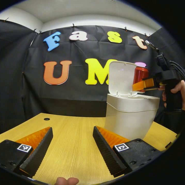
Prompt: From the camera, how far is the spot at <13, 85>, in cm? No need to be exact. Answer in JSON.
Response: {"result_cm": 53}

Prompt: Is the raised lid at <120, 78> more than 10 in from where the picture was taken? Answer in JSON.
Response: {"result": true}

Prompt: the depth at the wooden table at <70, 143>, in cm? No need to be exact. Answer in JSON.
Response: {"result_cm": 32}

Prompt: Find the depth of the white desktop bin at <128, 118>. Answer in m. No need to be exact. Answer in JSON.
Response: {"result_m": 0.23}

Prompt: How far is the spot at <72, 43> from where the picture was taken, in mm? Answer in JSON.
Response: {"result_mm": 788}

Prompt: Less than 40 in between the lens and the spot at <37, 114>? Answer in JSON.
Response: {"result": true}

